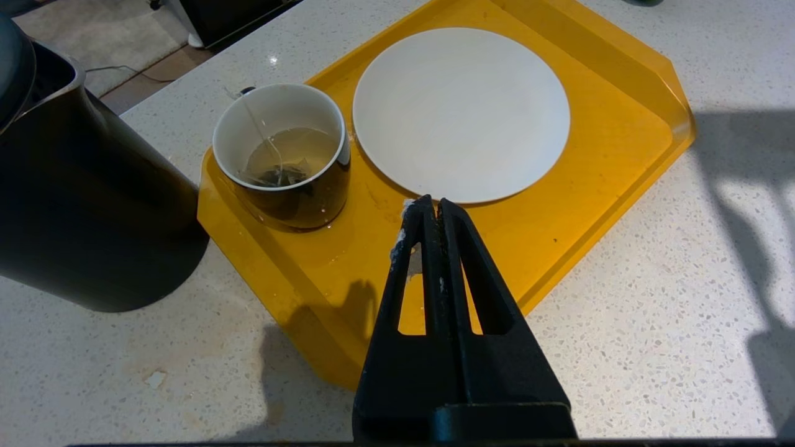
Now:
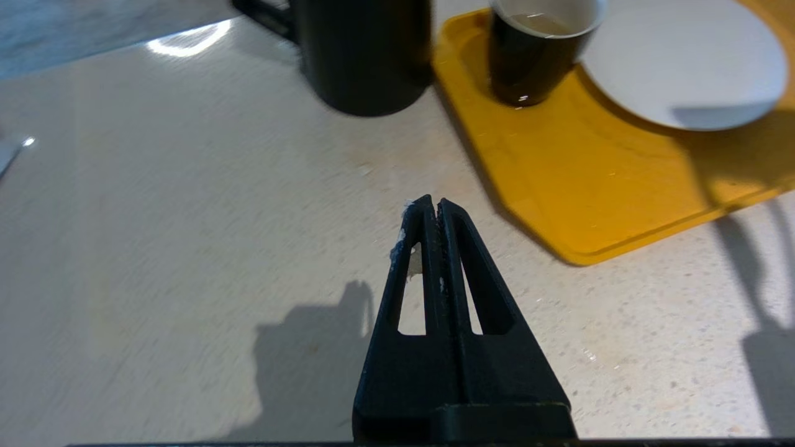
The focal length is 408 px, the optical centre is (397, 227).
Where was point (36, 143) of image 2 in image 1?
out of view
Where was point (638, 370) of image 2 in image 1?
[596, 399]
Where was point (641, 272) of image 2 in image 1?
[599, 294]
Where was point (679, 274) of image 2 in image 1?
[639, 294]
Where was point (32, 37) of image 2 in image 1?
out of view
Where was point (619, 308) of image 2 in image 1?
[577, 333]
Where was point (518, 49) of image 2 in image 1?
moved
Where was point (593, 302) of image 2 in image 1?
[550, 328]
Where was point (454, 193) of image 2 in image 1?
hidden
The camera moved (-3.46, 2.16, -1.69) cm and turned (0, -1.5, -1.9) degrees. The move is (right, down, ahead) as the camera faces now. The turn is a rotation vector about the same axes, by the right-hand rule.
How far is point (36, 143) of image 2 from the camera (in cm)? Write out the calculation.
In image 1: out of view, so can't triangulate
Depth by eye ≈ 38.6 cm
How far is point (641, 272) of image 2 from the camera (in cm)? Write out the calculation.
In image 1: (599, 294)
Lens distortion: small
Corrected for the turn = (599, 294) rotated by (0, 1.5, 1.9) degrees = (610, 302)
Parallax in x = 610 - 641 = -31 px
Pixels from centre = 610 - 397 = 213 px
Depth = (focal length * move right - pixels from centre * move ahead) / parallax = (408 * (-3.46) - 213 * (-1.69)) / (-31) = (-1411.68 - (-359.97)) / (-31) = -1051.71 / (-31) = 33.9 cm
